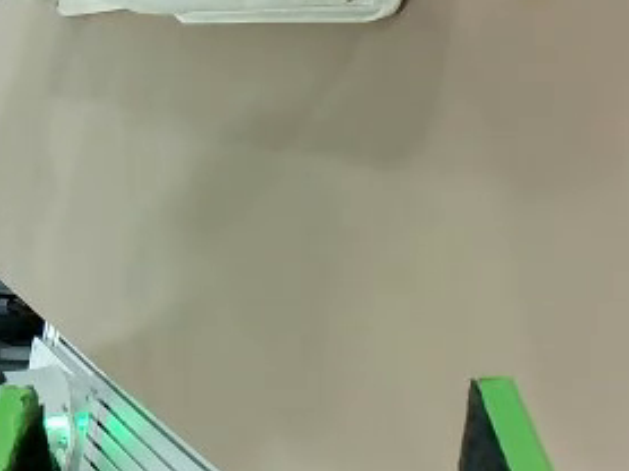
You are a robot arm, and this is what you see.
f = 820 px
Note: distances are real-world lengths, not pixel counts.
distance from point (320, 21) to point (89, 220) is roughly thirty-five centimetres
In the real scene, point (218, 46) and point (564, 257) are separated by thirty-five centimetres, point to point.
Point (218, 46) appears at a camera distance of sixty-one centimetres.
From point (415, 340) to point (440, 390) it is three centimetres.
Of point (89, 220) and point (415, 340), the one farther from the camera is point (89, 220).
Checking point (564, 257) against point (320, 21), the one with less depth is point (564, 257).
